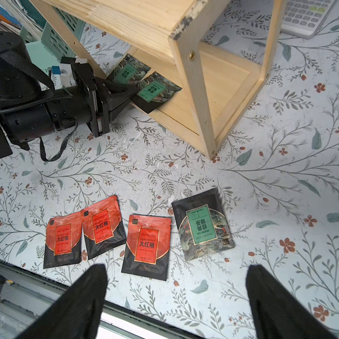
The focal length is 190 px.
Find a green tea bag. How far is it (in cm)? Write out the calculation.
Pixel: (155, 91)
Opposite edges: (136, 104), (167, 79)
Size in the image = √((167 - 136)² + (104 - 79)²) = 40 px
Physical size ≈ 7.9 cm
Distance = focal length × physical size / size in the image = 190 × 7.9 / 40 = 37.5 cm
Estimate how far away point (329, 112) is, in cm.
30.8
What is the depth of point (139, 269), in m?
0.312
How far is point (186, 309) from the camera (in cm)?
28.1
